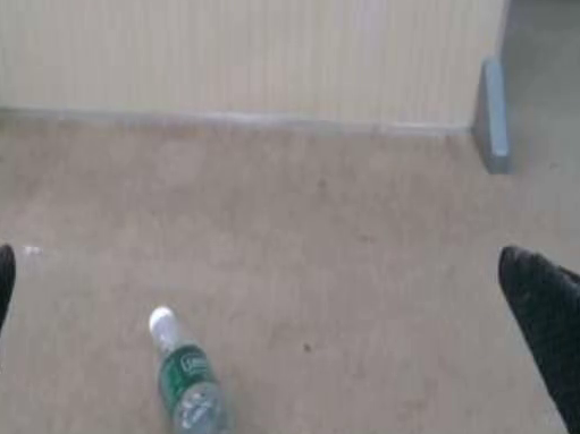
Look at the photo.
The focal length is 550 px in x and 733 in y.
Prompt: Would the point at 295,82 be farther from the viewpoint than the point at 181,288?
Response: Yes

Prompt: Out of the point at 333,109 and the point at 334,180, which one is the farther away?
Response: The point at 333,109

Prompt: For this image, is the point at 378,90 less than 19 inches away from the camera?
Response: No

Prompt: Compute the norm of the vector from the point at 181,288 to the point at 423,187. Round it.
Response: 17 inches

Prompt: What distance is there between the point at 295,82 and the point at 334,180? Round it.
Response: 9 inches

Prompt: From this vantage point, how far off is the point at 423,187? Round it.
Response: 38 inches

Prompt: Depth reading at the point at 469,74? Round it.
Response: 43 inches

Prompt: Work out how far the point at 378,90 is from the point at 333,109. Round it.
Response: 4 inches

